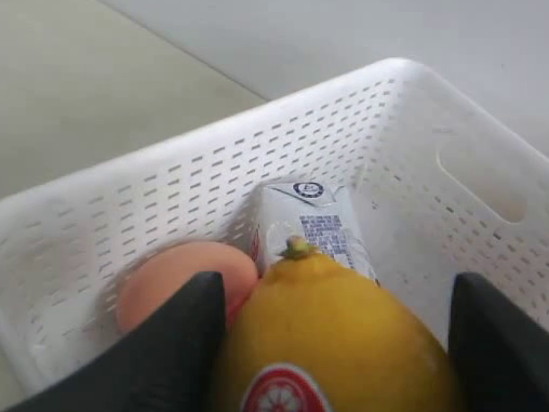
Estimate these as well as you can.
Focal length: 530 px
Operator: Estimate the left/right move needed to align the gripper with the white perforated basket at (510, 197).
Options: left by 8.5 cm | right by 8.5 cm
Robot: right by 8.5 cm
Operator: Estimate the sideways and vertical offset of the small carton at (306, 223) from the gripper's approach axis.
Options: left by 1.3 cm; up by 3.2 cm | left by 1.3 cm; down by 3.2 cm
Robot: left by 1.3 cm; down by 3.2 cm
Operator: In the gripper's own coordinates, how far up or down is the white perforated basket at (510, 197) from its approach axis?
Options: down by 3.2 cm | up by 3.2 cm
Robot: down by 3.2 cm
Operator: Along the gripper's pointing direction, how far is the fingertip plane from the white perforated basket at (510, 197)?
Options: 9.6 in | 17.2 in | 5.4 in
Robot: 5.4 in
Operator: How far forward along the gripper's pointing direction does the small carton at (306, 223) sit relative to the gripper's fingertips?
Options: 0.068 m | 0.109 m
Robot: 0.109 m
